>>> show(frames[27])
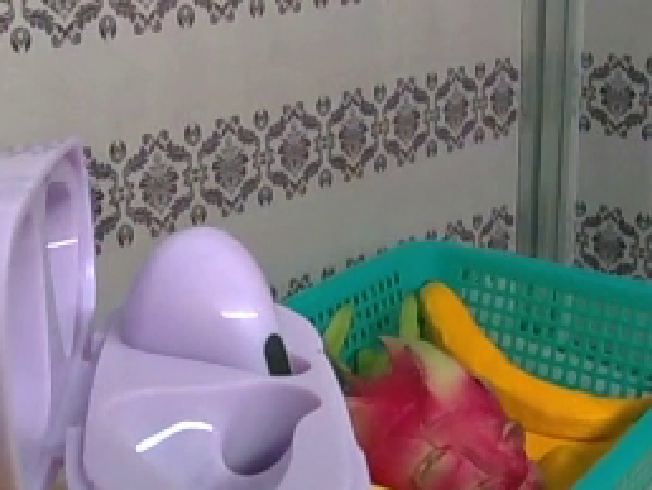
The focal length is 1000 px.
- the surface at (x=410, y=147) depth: 81.3 centimeters.
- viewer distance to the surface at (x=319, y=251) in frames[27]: 76.6 centimeters.
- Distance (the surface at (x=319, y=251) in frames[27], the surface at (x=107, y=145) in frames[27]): 21.3 centimeters.
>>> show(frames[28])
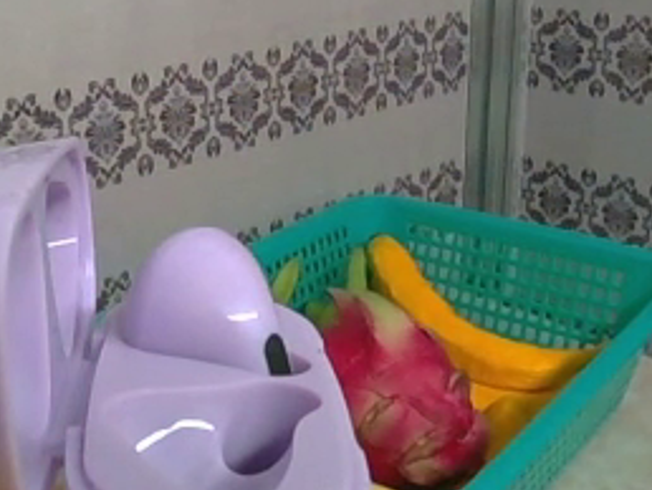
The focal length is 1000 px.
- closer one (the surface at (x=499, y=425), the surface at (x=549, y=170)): The surface at (x=499, y=425).
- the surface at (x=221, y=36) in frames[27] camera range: 65.4 centimeters.
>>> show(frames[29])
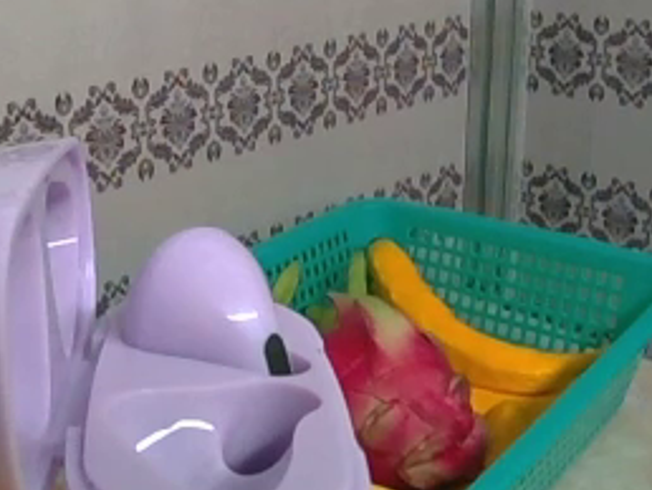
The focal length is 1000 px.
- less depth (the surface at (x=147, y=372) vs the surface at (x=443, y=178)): The surface at (x=147, y=372).
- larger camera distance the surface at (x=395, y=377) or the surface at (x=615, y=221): The surface at (x=615, y=221).
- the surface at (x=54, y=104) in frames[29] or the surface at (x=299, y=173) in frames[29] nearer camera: The surface at (x=54, y=104) in frames[29].
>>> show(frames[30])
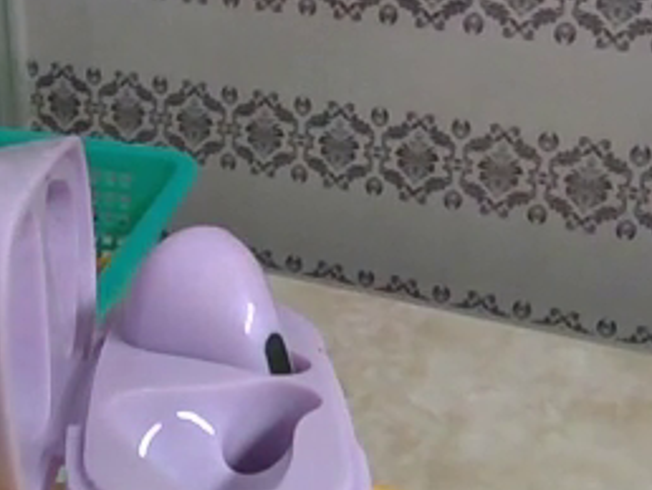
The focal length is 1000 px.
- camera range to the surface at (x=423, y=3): 69.4 centimeters.
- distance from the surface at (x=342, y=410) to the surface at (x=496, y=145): 66.1 centimeters.
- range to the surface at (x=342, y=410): 7.6 centimeters.
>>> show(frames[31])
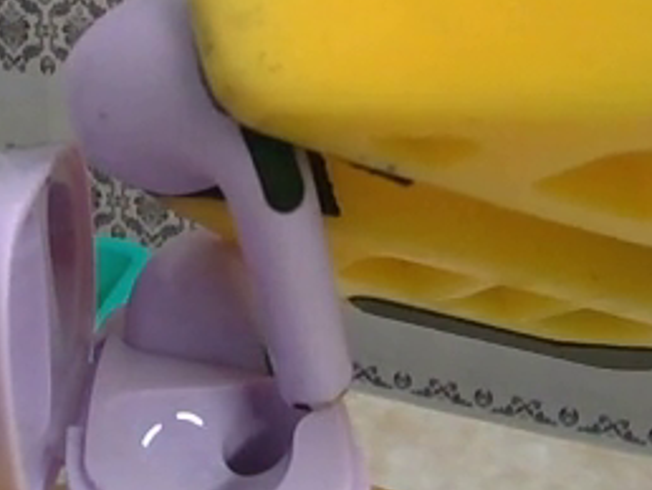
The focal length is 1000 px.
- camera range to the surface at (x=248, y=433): 7.5 centimeters.
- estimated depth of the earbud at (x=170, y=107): 6.7 centimeters.
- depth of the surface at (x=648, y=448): 73.8 centimeters.
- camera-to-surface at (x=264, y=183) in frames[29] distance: 74.2 centimeters.
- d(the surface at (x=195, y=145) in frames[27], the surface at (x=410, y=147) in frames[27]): 21.7 centimeters.
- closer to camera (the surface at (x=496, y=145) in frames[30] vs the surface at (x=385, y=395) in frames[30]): The surface at (x=385, y=395) in frames[30].
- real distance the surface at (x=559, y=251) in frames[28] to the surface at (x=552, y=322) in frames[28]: 5.0 centimeters.
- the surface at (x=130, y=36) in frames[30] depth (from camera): 77.1 centimeters.
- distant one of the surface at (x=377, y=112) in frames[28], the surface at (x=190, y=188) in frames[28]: The surface at (x=377, y=112) in frames[28].
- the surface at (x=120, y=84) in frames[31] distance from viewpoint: 6.7 centimeters.
